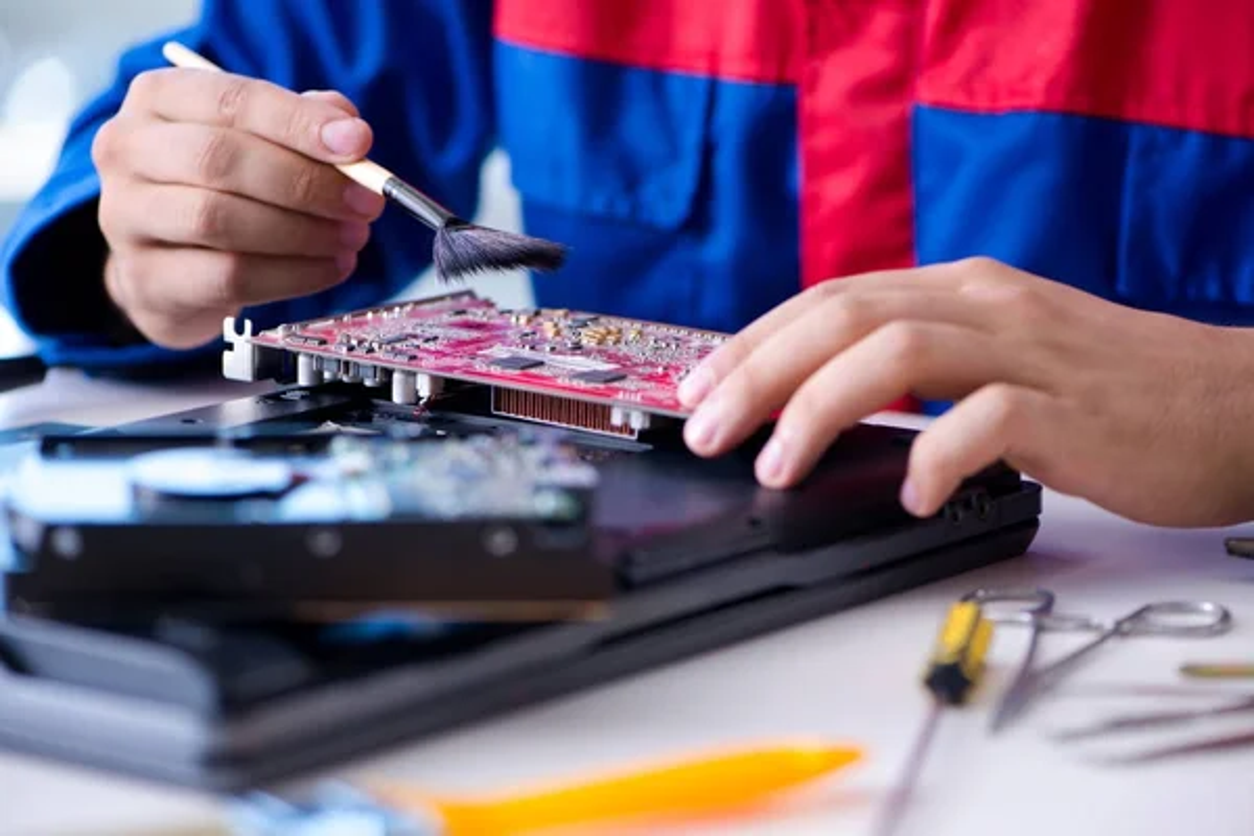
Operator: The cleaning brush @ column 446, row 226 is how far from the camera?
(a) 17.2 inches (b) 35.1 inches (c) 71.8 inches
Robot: (b)
